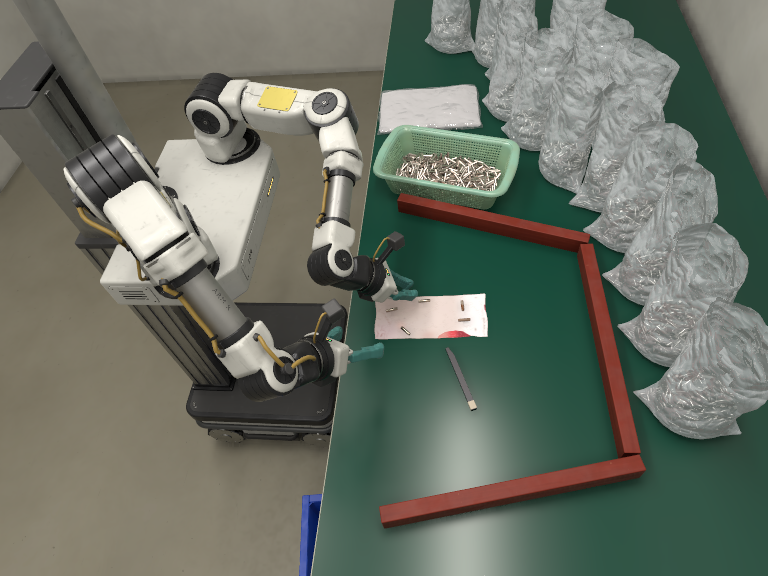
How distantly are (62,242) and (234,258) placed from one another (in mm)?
1800

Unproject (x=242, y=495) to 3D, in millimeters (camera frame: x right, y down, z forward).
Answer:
(-435, 638, 1674)

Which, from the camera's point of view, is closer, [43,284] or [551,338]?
[551,338]

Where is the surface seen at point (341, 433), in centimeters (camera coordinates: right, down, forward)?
(-7.5, 25.7, 96.0)

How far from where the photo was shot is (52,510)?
67.18 inches

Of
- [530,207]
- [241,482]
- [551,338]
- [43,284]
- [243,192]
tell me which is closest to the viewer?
[551,338]

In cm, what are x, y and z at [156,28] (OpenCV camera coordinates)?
(-119.8, -136.6, 286.7)

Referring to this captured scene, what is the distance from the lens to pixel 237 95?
1.084 meters

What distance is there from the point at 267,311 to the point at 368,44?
174.5cm

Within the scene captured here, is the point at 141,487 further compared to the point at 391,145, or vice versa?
the point at 141,487

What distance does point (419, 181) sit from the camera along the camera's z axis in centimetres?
120.5

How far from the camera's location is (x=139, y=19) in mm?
2834

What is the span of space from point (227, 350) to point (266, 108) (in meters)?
0.568

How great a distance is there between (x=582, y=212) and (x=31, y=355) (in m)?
2.021

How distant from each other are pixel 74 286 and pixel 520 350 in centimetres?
197.4

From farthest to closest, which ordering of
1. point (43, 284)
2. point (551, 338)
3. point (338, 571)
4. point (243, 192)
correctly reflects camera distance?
point (43, 284), point (243, 192), point (551, 338), point (338, 571)

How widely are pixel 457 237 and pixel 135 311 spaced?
0.782 meters

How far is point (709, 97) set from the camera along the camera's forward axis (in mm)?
1390

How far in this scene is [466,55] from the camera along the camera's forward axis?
1.613 meters

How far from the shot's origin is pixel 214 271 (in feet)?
3.332

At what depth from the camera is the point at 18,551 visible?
5.390 ft

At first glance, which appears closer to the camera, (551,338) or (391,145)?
(551,338)

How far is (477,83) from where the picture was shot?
152.6 centimetres
